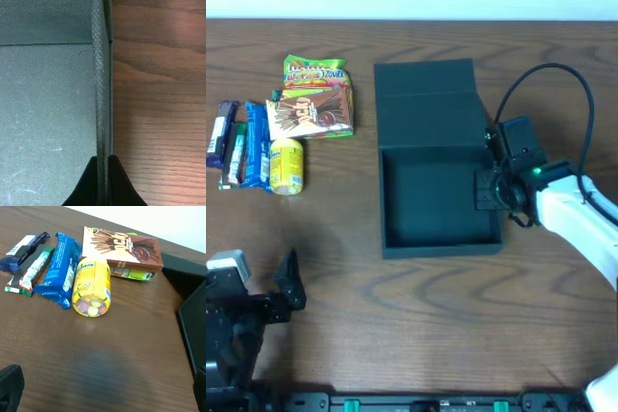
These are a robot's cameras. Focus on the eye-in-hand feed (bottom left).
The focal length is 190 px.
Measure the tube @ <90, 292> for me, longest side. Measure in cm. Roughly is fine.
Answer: 10 centimetres
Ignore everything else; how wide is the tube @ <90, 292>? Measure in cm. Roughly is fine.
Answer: 5 centimetres
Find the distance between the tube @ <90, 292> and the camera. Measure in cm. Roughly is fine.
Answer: 25 centimetres
